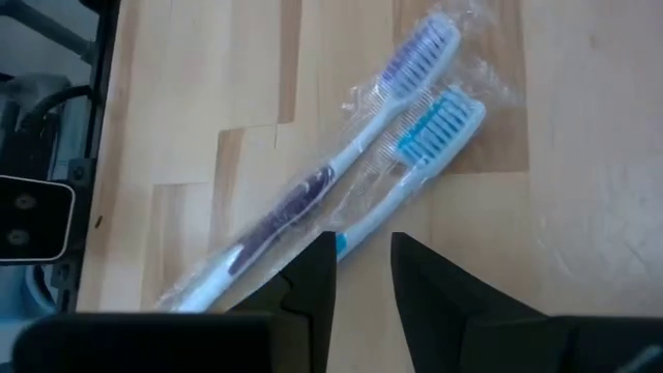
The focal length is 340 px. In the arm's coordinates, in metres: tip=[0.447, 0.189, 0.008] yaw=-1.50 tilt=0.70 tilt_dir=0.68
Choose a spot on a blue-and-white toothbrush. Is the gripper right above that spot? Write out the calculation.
Blue-and-white toothbrush: pixel (440, 134)
Going straight down, the gripper lands at: (380, 246)
Offset right in the picture ~ 0.025 m
Offset up in the picture ~ 0.037 m
Picture right, in the arm's axes = (cos(yaw), sin(yaw)) = (cos(-1.50), sin(-1.50)) = (0.071, -0.997)
Picture up, in the arm's axes = (-sin(yaw), cos(yaw)) = (0.997, 0.071)
Move = offset right * picture right + offset up * picture up = 0.025 * (0.071, -0.997) + 0.037 * (0.997, 0.071) = (0.039, -0.022) m
Target = tip + move = (0.447, 0.189) + (0.039, -0.022) = (0.486, 0.167) m
Distance to move = sqrt(0.039**2 + (-0.022)**2) = 0.045 m
Lined up (within 0.02 m)? 0.045 >= 0.02, so no
